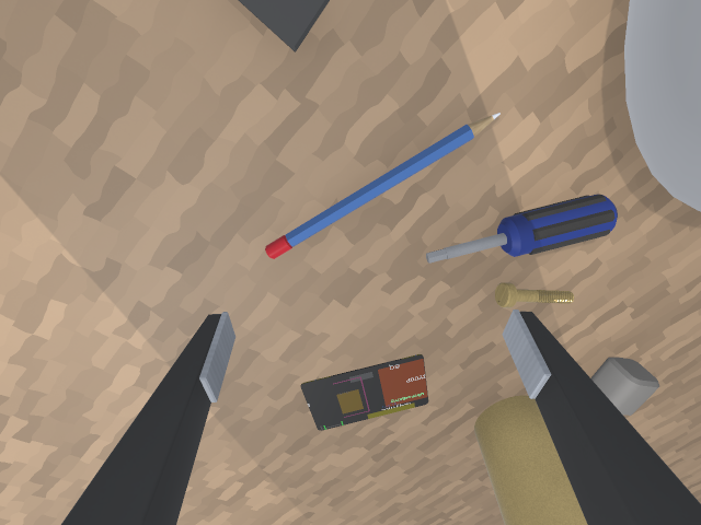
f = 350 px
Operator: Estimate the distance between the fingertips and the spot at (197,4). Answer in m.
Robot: 0.136
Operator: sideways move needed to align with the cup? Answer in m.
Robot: right: 0.108
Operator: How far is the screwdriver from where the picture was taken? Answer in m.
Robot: 0.176
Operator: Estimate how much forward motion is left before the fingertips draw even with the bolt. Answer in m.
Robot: 0.053
